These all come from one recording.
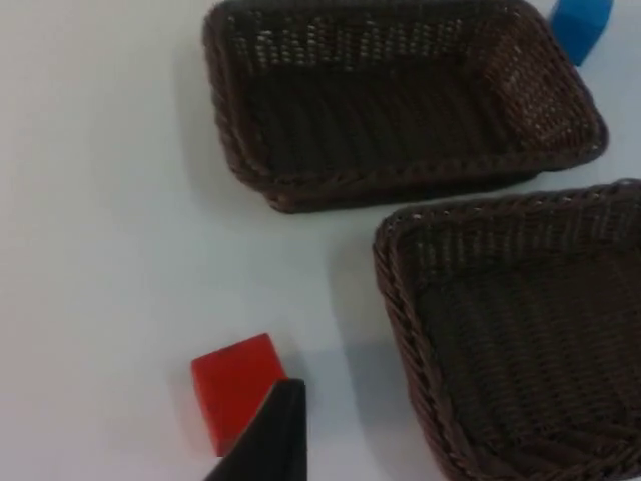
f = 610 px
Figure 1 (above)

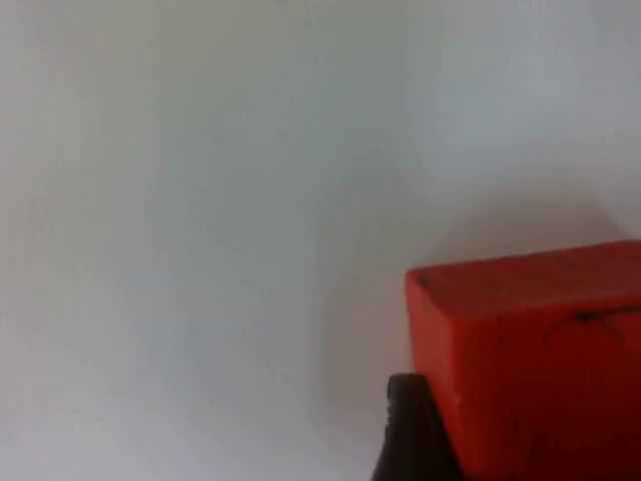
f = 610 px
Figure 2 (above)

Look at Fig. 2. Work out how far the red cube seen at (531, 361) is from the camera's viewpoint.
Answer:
roughly 0.085 meters
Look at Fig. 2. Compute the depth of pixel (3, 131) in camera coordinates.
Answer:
roughly 0.129 meters
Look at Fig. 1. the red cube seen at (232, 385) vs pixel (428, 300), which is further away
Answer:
pixel (428, 300)
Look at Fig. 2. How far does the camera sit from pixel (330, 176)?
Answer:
roughly 0.128 meters
